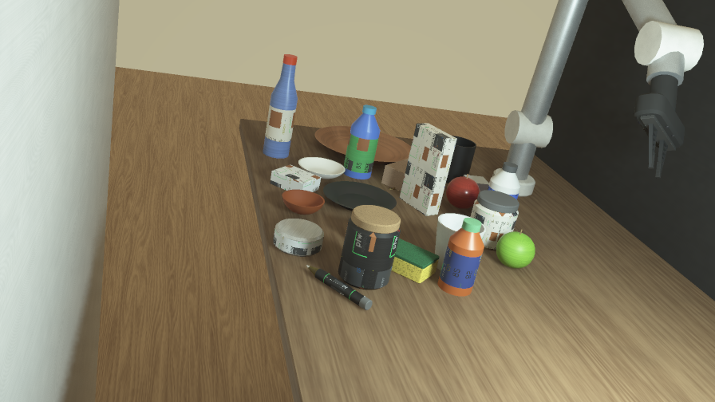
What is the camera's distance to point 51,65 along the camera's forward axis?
31.67 inches

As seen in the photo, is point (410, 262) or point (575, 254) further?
point (575, 254)

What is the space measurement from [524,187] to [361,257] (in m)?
0.705

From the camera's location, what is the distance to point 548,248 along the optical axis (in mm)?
1443

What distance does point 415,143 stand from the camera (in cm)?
148.8

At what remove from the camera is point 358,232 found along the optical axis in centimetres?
110.7

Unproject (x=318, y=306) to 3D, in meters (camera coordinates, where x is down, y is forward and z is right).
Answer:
(0.159, 1.069, -0.058)

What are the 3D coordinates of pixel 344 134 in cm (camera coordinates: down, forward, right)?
(-17.4, 185.5, -3.4)

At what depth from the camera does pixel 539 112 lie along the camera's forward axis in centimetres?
163.6

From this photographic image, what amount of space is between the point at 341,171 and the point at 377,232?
0.505 metres

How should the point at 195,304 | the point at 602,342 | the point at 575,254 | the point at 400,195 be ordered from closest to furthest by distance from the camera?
the point at 602,342
the point at 575,254
the point at 400,195
the point at 195,304

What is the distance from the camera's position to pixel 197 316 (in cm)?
264.0

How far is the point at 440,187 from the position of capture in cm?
146.5

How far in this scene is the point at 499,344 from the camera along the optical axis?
1.068 meters

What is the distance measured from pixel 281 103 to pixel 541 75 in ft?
1.924

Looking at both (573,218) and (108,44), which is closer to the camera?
(108,44)

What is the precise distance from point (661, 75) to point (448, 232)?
468mm

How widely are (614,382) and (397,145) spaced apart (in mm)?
945

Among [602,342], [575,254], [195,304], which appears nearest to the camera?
[602,342]

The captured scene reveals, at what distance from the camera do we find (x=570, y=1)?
1.519 metres

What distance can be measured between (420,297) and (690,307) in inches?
21.15

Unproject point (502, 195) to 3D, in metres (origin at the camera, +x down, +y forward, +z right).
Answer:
(-0.010, 1.394, 0.284)
